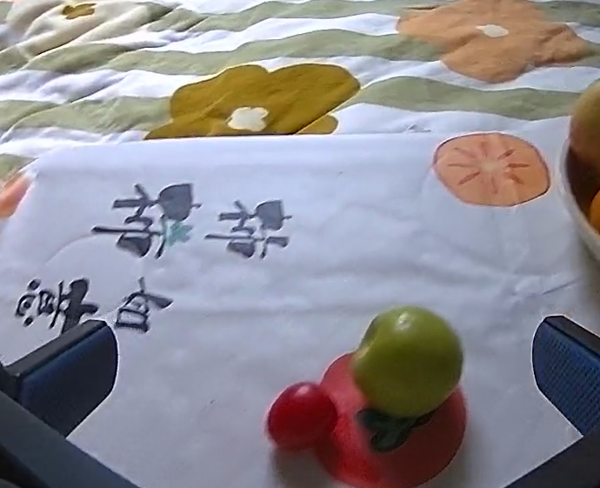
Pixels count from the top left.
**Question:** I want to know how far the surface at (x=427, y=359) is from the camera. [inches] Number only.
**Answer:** 11.4

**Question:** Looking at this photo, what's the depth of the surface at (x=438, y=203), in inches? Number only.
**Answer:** 16.6

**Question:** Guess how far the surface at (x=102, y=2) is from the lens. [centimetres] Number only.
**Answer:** 108.9

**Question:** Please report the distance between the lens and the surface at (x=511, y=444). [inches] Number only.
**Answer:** 11.7

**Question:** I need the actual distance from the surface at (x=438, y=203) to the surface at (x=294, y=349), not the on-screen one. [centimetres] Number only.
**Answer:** 14.5

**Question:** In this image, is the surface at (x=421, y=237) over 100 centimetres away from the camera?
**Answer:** no

